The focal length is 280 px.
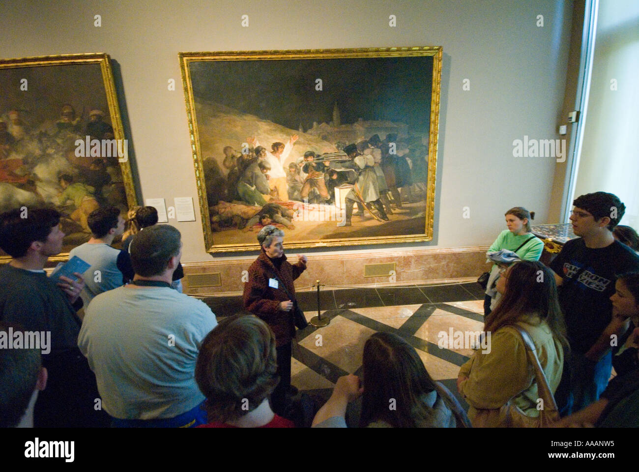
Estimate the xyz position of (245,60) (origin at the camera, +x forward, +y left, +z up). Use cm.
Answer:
(449, 121, 286)

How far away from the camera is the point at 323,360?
356cm

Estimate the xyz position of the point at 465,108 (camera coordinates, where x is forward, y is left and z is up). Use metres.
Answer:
(4.96, -2.64, 2.30)

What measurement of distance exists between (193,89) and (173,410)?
15.4ft

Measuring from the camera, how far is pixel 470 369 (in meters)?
1.93

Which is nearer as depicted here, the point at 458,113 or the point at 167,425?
the point at 167,425

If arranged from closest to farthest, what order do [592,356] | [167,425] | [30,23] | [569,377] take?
[167,425] → [569,377] → [592,356] → [30,23]

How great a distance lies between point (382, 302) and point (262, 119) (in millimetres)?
3829

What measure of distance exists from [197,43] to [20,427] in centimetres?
520

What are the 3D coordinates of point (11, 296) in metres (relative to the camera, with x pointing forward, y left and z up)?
(1.69, 1.89, -0.37)

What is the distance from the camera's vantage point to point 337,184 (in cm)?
506

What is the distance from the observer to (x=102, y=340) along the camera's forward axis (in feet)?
4.54

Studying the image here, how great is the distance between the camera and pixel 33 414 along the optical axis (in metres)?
1.20

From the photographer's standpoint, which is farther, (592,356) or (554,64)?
(554,64)

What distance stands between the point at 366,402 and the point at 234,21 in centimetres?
549

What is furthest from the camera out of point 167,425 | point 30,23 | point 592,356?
point 30,23

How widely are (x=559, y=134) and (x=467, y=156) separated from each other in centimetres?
168

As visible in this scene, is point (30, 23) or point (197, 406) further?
point (30, 23)

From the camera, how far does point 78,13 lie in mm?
4277

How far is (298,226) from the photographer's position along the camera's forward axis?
17.1ft

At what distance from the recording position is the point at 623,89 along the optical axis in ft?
14.5

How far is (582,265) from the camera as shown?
89.0 inches
